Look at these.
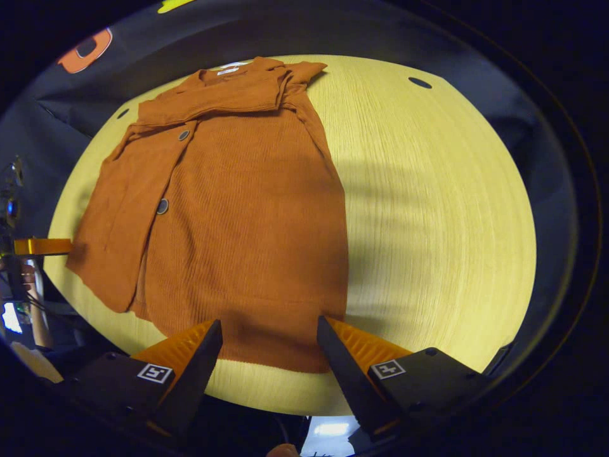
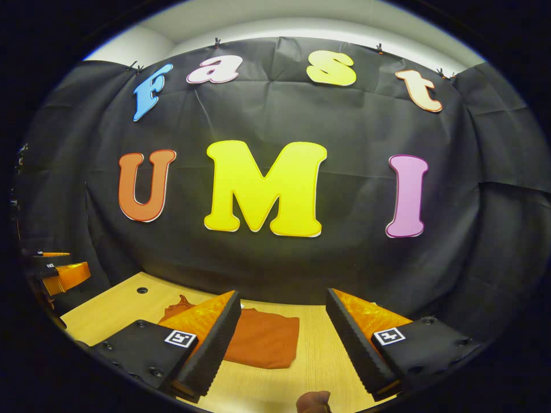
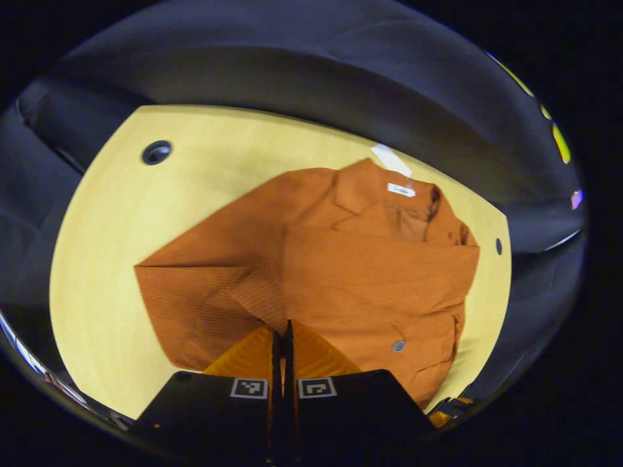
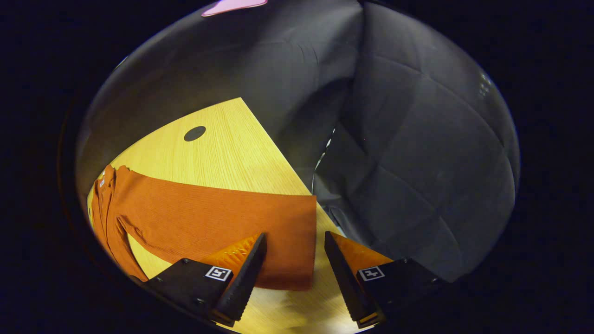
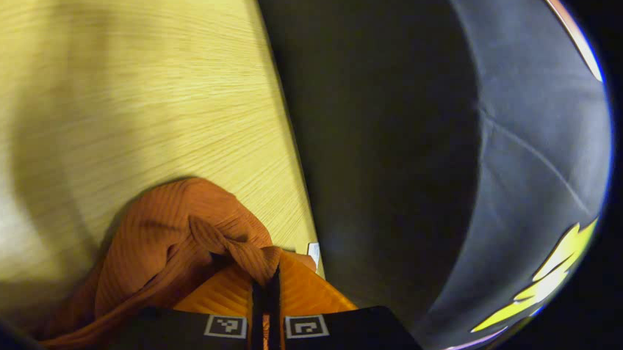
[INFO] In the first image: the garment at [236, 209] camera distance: 200 mm
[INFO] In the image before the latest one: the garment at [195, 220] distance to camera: 136 mm
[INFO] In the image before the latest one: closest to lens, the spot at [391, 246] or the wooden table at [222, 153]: the wooden table at [222, 153]
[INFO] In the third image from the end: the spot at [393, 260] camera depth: 259 mm
